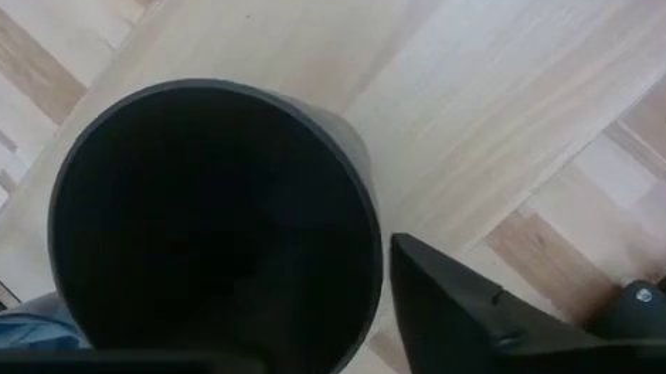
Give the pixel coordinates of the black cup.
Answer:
[210,233]

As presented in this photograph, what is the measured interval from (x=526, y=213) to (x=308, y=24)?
23.6 cm

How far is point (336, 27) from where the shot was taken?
214 millimetres

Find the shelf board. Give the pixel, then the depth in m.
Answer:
(316,29), 0.215 m

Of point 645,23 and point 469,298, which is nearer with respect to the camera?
point 469,298

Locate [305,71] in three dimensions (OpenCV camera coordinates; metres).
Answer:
(-0.014, -0.056, 0.220)

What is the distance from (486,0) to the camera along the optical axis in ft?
0.671

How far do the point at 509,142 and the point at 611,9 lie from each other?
6.8 centimetres

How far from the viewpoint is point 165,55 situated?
226mm

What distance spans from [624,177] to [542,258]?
0.083 metres

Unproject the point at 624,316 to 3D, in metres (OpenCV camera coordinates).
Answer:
(0.210, 0.093, 0.348)

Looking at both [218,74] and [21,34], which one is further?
[21,34]

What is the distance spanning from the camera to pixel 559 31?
20.4 cm

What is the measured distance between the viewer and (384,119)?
0.220 meters

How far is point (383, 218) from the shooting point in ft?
0.753

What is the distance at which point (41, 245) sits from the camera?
0.253m

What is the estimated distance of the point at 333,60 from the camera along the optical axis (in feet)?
0.713

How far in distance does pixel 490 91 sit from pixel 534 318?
0.533 feet
